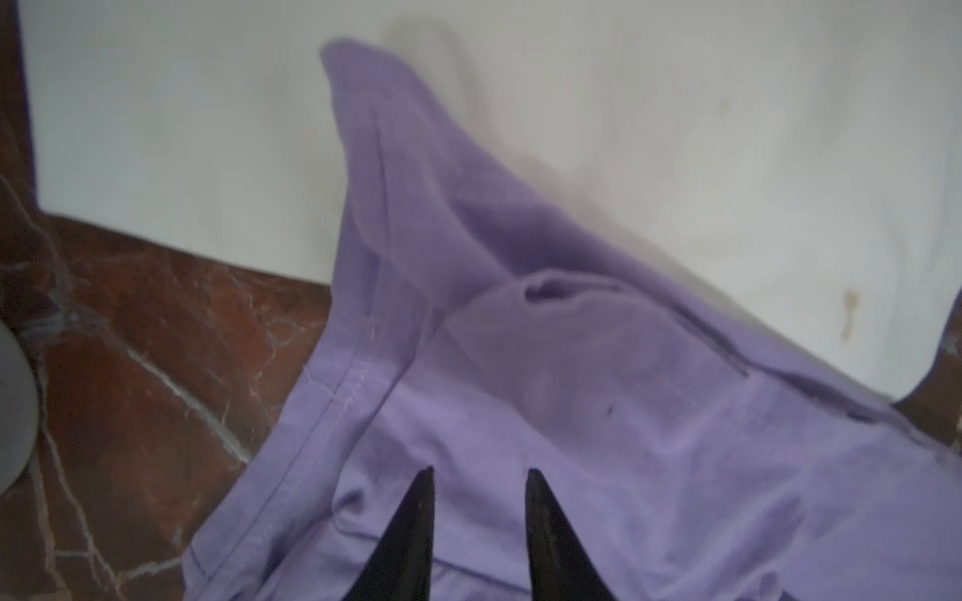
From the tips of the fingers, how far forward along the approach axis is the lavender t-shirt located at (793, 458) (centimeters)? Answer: 1.7
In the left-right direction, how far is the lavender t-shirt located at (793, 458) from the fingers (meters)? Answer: 0.108 to the right
